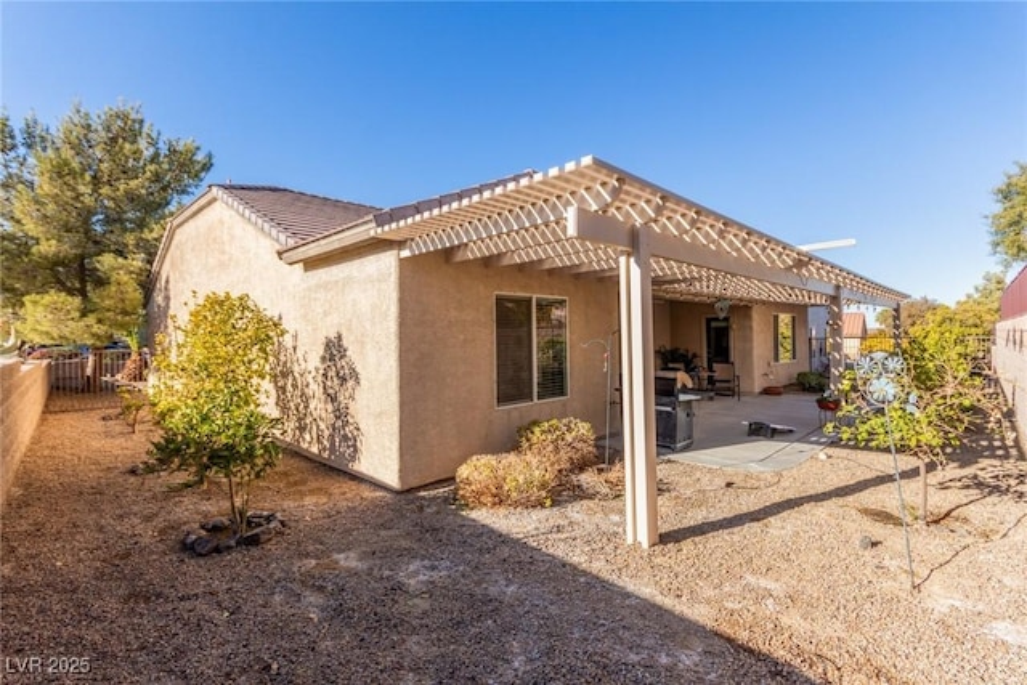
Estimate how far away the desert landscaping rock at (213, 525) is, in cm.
518.6
